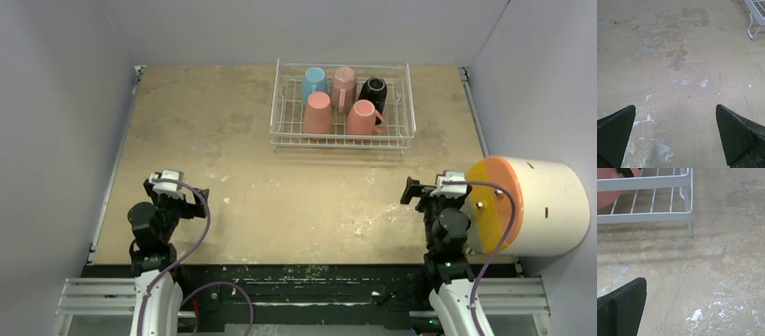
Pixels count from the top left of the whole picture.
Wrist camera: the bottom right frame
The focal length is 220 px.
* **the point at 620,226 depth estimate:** 351 mm
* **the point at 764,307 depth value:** 248 mm
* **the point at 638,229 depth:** 343 mm
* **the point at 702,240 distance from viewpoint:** 317 mm
